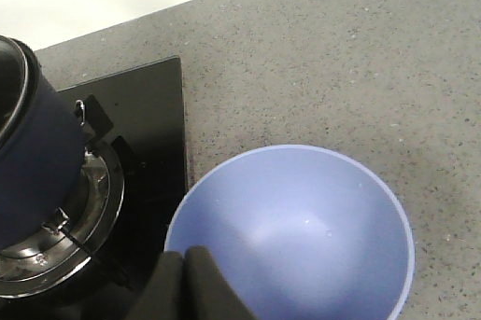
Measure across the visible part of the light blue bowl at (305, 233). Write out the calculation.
Physical size ≈ 14.7 cm
Edges: (217, 168), (397, 315)
Apparent size = √((397 - 217)² + (315 - 168)²) = 232 px
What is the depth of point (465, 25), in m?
0.424
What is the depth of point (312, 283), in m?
0.327
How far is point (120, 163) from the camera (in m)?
0.448
